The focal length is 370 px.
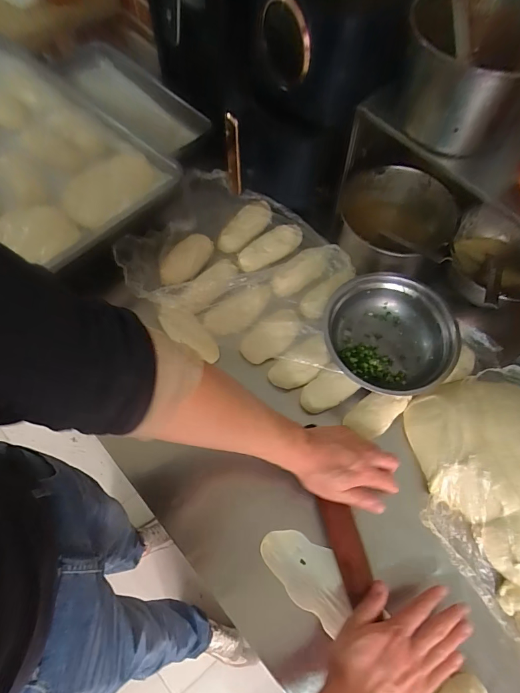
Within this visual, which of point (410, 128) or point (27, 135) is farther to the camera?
point (27, 135)

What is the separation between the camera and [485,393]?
1.790 feet

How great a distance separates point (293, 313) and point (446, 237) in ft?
0.884

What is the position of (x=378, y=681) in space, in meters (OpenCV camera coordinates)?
(0.126, 0.356, 0.332)

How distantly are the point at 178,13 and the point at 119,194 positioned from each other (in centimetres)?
34.8

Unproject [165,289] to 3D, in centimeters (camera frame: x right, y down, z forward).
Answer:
(-14.5, -7.8, 60.3)

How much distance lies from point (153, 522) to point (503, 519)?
109.6cm

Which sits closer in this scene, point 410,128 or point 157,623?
point 410,128

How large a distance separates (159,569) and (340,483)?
3.291ft

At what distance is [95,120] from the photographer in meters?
0.777

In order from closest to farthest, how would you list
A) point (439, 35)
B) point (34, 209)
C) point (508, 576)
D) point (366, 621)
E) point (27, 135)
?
point (366, 621) → point (508, 576) → point (439, 35) → point (34, 209) → point (27, 135)

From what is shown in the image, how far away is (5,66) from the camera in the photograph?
32.52 inches

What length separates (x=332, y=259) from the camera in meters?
0.682

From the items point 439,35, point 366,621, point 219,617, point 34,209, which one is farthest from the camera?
point 219,617

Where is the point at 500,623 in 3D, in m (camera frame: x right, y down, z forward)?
(0.315, 0.365, 0.419)

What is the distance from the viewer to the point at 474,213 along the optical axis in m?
0.691

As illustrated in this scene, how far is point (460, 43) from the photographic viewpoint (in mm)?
647

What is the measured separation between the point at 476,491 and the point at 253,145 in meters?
0.704

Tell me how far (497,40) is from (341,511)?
672 mm

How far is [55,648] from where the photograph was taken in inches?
17.35

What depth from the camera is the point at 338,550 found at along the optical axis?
441 millimetres

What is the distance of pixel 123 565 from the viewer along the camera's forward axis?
1.052m

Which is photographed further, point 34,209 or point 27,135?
point 27,135
